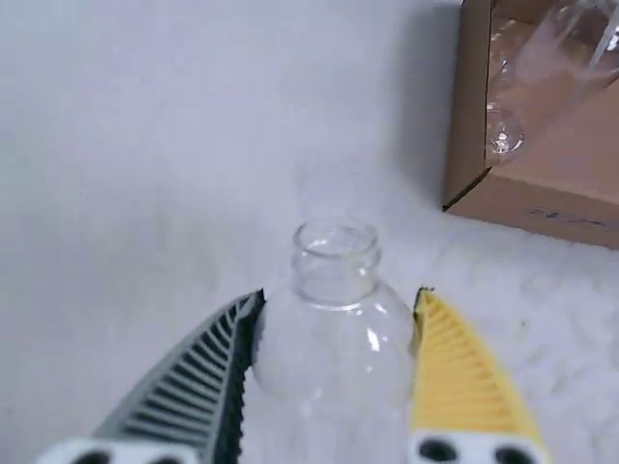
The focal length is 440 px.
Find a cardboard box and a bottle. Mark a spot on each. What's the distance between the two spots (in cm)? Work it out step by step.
Cardboard box: pixel (557, 190), depth ≈ 19.7 cm
Bottle: pixel (334, 347), depth ≈ 10.7 cm
Offset across the image ≈ 11.5 cm
Depth offset = 19.7 - 10.7 = 9.0 cm
Straight-line distance = √(offset across the image² + depth offset²) = √(11.5² + 9.0²) = 14.6 cm
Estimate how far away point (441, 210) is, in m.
0.24
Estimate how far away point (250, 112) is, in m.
0.25
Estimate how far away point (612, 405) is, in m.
0.22
